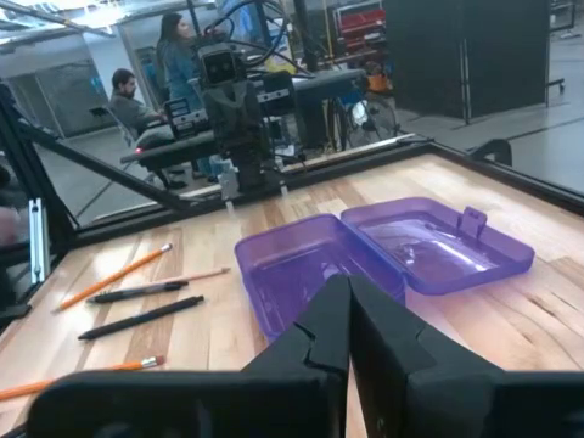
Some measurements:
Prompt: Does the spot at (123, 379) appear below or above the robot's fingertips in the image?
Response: below

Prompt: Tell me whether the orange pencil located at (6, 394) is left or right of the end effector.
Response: left

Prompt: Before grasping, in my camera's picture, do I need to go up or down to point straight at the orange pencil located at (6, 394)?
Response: down

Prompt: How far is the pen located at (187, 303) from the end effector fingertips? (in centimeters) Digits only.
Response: 39.8

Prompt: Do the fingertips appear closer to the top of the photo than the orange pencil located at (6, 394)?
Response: yes

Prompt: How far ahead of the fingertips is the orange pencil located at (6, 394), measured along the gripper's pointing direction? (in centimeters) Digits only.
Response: 20.4

